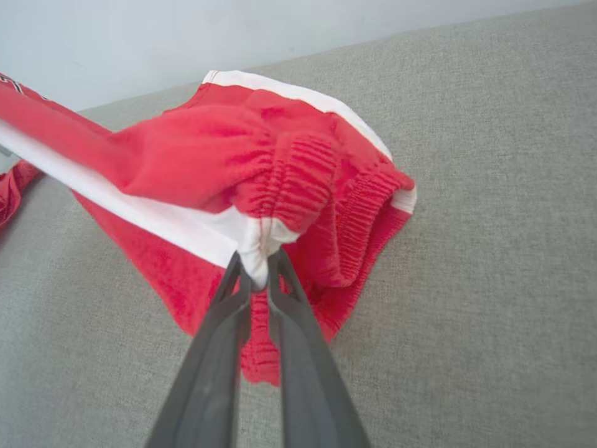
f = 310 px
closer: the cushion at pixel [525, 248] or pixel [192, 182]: pixel [192, 182]
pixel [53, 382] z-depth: 20.5 cm
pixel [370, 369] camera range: 14.9 cm
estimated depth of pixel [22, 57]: 56.3 cm
